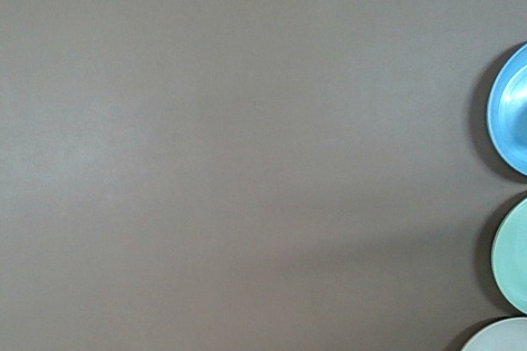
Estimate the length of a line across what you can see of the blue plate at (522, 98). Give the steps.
Actual size ~ 16.8 cm
Edges: (522, 46), (522, 173)
Size in the image = 173 - 46 = 127 px
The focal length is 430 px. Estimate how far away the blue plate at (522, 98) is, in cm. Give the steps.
Distance = focal length * actual size / size in the image = 430 * 16.8 / 127 = 56.9 cm
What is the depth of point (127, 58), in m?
0.601
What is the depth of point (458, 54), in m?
0.591
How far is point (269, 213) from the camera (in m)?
0.629
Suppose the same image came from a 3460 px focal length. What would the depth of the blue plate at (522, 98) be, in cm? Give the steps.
Distance = focal length * actual size / size in the image = 3460 * 16.8 / 127 = 457.7 cm
